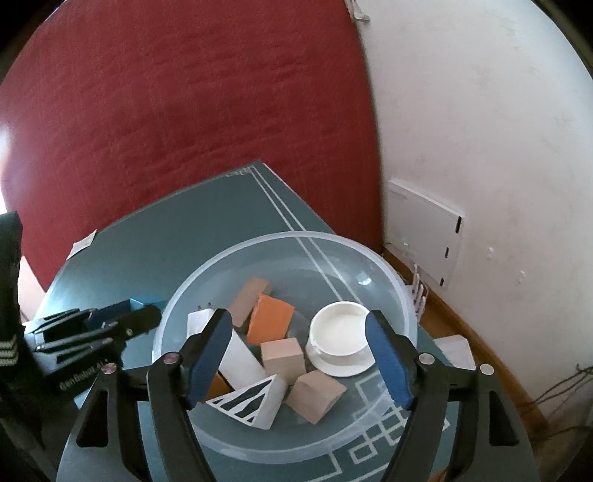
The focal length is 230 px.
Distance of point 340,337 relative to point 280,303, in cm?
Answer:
Roughly 5.9 centimetres
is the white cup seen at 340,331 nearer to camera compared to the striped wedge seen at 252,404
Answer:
No
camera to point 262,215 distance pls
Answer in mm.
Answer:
Roughly 399 millimetres
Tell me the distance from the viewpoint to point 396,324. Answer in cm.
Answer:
Roughly 17.3 centimetres
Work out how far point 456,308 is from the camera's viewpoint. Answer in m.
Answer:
Roughly 0.798 metres
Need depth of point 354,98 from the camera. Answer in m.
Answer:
Roughly 0.747 metres
